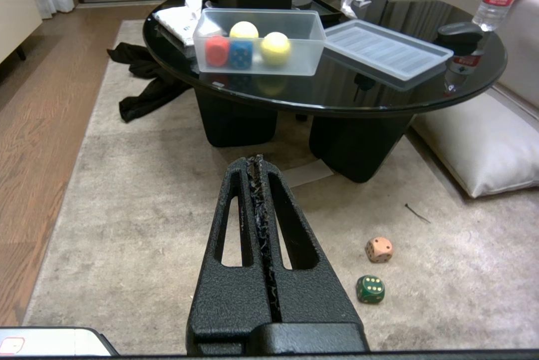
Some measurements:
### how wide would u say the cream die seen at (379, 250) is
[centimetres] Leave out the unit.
6.3

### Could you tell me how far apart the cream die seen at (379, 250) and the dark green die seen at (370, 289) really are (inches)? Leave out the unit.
4.7

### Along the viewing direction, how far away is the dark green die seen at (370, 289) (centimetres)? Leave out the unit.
71.3

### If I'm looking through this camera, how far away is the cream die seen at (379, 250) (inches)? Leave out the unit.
31.2

